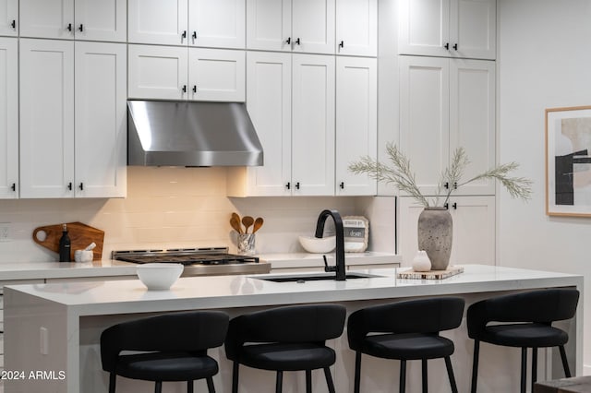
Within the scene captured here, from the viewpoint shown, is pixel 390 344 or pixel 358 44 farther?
pixel 358 44

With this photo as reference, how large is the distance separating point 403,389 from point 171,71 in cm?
292

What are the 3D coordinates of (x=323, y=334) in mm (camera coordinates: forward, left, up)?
(3885, -123, -605)

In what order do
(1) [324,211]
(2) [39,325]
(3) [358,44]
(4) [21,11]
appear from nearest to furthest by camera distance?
(2) [39,325], (1) [324,211], (4) [21,11], (3) [358,44]

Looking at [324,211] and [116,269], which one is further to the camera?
[116,269]

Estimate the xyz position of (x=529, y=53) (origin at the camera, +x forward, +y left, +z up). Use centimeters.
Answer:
(654, -173, 105)

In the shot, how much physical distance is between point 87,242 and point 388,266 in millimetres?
2140

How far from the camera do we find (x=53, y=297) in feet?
12.1

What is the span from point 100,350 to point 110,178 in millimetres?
2302

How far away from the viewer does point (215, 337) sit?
364 cm

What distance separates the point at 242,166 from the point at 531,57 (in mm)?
2283

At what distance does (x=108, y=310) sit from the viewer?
3537mm

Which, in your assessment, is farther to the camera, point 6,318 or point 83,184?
point 83,184

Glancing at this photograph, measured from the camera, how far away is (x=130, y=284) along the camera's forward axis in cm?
418

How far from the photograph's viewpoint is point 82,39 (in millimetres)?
5750

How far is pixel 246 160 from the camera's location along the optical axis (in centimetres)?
600

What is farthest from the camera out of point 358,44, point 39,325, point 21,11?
point 358,44

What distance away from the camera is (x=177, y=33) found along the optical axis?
237 inches

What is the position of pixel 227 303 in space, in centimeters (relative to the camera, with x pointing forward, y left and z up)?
(381, 29, -46)

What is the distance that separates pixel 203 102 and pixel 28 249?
1547mm

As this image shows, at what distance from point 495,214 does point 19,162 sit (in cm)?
352

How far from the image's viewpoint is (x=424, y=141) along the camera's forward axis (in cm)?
658

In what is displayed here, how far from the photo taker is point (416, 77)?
6.55 m
